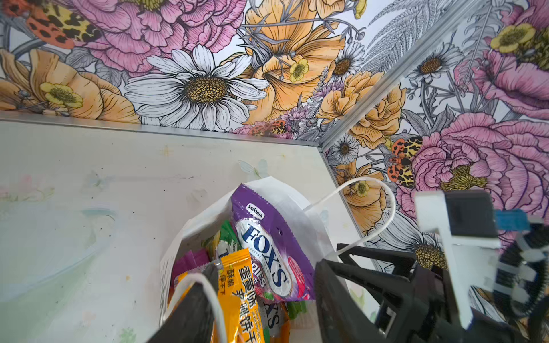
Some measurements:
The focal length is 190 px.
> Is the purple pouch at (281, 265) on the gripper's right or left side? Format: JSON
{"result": "right"}
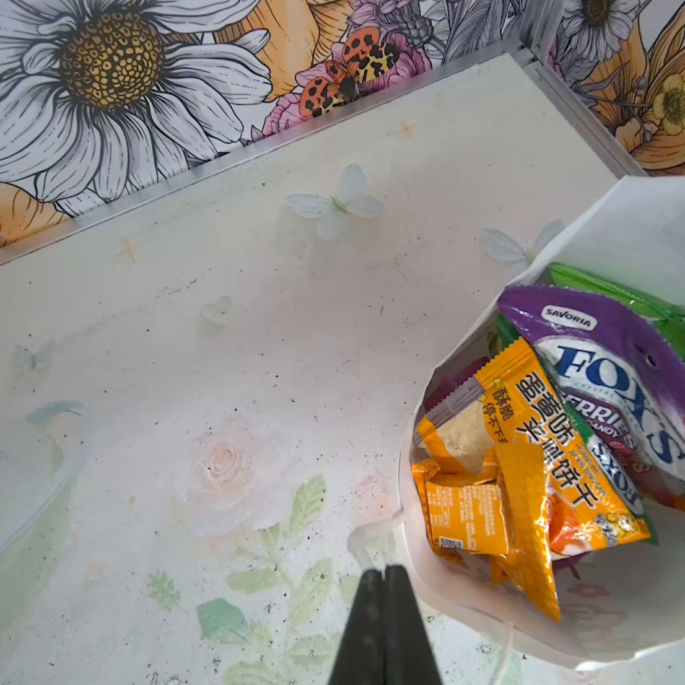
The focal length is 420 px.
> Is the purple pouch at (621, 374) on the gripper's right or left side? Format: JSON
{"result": "right"}
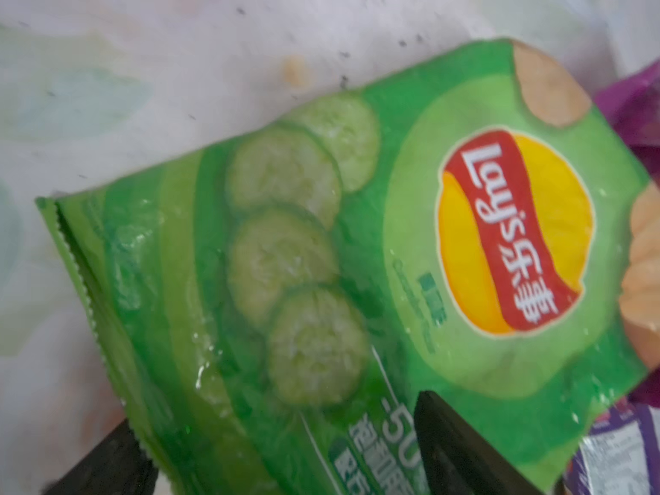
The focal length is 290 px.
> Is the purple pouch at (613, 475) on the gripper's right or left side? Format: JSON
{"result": "right"}
